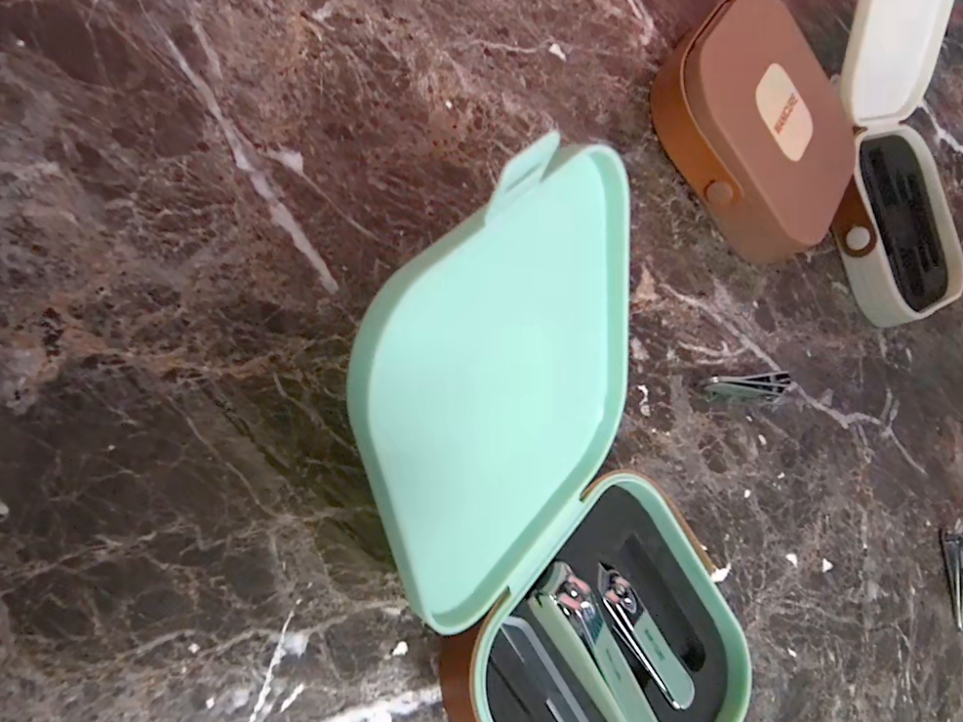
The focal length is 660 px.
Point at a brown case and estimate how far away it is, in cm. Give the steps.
Pixel: (763, 166)
Endpoints: (697, 28), (820, 240)
Apparent span = sqrt((820 - 697)**2 + (240 - 28)**2) = 245 px
Actual span ~ 11.0 cm
Depth = focal length * actual span / apparent span = 660 * 11.0 / 245 = 29.6 cm
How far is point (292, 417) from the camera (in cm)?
19.8
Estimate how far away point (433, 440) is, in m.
0.15
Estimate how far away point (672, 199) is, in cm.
30.9
